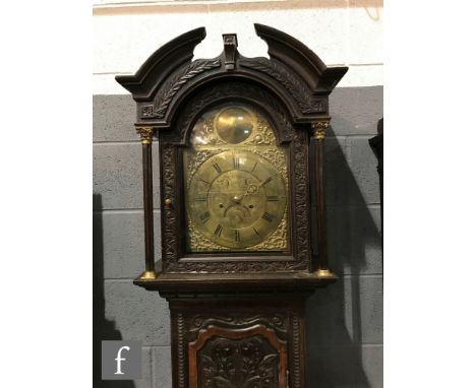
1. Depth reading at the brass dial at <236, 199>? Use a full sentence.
From the lens, the brass dial at <236, 199> is about 4.6 ft away.
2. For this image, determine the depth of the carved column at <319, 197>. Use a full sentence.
In this image, the depth of the carved column at <319, 197> is roughly 4.5 ft.
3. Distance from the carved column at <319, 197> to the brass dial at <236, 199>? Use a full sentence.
The brass dial at <236, 199> and the carved column at <319, 197> are 0.8 ft apart.
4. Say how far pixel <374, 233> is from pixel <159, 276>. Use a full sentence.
The actual distance between pixel <374, 233> and pixel <159, 276> is close to 2.6 ft.
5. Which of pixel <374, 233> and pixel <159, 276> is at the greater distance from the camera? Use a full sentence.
For pixel <374, 233> versus pixel <159, 276>, the deeper object is pixel <374, 233>.
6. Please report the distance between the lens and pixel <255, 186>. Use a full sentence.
Pixel <255, 186> lies at roughly 4.6 ft from the camera.
